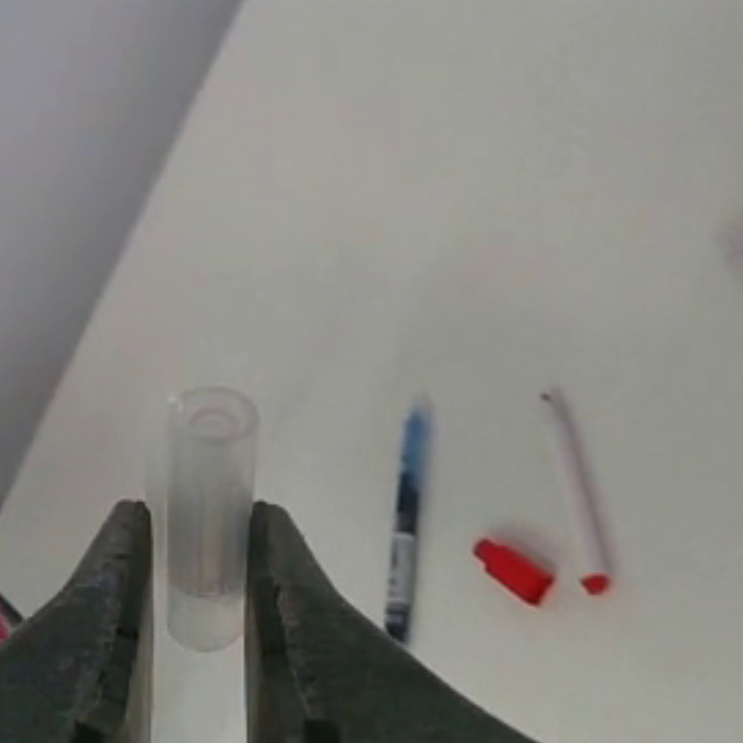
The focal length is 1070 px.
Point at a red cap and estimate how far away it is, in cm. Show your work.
Pixel: (516, 571)
Opposite edges: (481, 541), (548, 594)
Size in the image = √((548 - 481)² + (594 - 541)²) = 85 px
Physical size ≈ 3.3 cm
Depth = focal length × physical size / size in the image = 1070 × 3.3 / 85 = 41.5 cm
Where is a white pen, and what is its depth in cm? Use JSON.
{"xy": [577, 494], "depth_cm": 40.7}
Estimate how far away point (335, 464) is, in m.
0.51
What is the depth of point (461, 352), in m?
0.48
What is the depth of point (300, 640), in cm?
9.6
